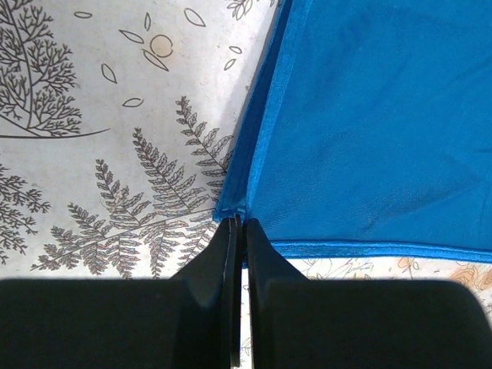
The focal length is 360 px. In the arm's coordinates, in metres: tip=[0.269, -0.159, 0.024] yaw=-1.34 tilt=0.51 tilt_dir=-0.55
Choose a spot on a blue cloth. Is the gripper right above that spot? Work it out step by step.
Blue cloth: pixel (419, 151)
Going straight down, the gripper lands at: (231, 203)
Gap right in the image ~ 0.105 m
Gap up in the image ~ 0.007 m
Image right, in the arm's axes = (cos(yaw), sin(yaw)) = (cos(-1.34), sin(-1.34)) = (0.229, -0.973)
Image up, in the arm's axes = (-sin(yaw), cos(yaw)) = (0.973, 0.229)
Move = gap right * image right + gap up * image up = 0.105 * (0.229, -0.973) + 0.007 * (0.973, 0.229) = (0.031, -0.101) m
New position = tip + move = (0.269, -0.159) + (0.031, -0.101) = (0.300, -0.260) m
Length of the move = sqrt(0.031**2 + (-0.101)**2) = 0.106 m
Lined up (within 0.02 m)? 0.106 >= 0.02, so no
